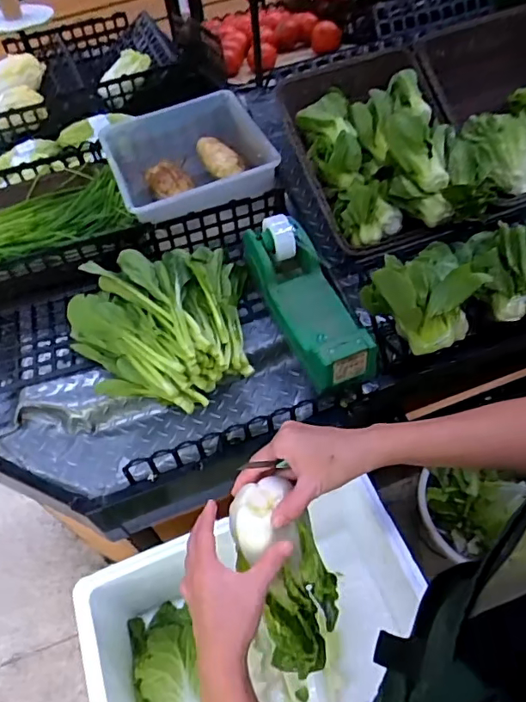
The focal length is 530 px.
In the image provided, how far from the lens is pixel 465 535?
4.024 feet

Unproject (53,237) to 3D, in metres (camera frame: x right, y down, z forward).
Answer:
(-0.414, -0.224, 1.047)

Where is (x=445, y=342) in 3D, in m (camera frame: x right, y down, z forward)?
(0.282, -0.013, 0.816)

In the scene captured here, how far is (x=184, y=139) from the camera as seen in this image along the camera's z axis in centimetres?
124.0

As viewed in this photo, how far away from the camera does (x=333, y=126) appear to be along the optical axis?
3.244ft

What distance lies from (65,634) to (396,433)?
135.3 cm

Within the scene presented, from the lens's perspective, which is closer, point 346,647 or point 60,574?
point 346,647

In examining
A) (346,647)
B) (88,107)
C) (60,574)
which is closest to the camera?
(346,647)

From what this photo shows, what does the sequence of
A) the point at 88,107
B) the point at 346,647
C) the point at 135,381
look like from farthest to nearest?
the point at 88,107
the point at 346,647
the point at 135,381

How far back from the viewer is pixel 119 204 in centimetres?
103.1

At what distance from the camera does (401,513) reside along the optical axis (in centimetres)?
139.1

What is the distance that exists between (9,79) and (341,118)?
937mm

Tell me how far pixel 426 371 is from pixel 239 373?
12.57 inches

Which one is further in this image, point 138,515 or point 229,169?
point 229,169

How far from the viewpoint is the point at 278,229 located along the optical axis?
92.0cm

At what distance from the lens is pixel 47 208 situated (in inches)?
45.36

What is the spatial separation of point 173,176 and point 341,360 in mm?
605

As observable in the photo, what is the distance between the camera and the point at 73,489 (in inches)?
32.97

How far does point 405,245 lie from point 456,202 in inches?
4.50

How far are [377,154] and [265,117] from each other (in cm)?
31.4

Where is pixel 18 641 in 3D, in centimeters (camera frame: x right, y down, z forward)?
(-66.9, 79.3, 144.7)

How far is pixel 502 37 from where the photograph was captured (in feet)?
3.785
